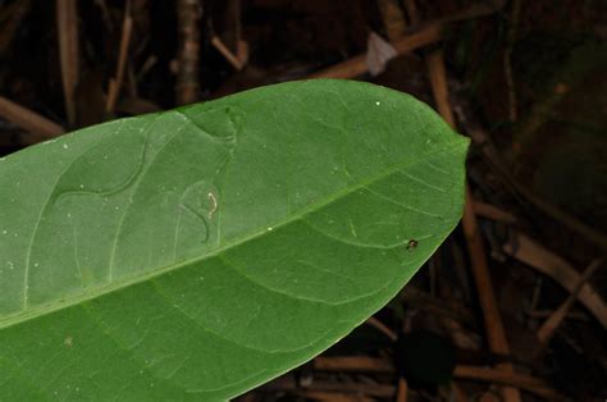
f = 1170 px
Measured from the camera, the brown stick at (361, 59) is four hundred fifty-six millimetres away.
